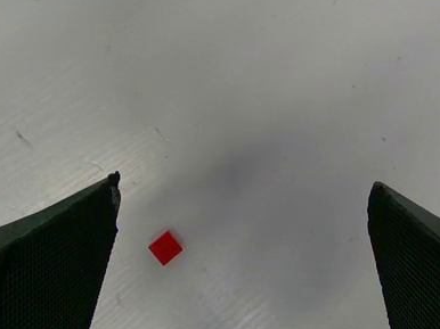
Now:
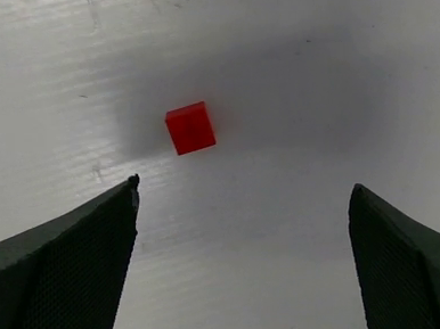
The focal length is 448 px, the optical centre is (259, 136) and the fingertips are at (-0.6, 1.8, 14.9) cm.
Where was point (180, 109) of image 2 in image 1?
[153, 242]
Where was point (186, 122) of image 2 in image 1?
[158, 246]
